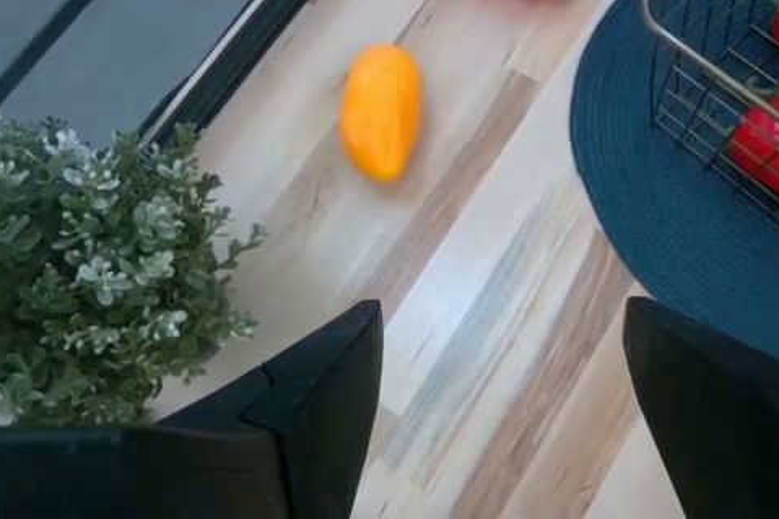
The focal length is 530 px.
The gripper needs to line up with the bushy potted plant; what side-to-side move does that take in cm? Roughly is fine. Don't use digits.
Left by eighteen centimetres
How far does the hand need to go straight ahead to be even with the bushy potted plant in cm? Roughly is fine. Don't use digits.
Eleven centimetres
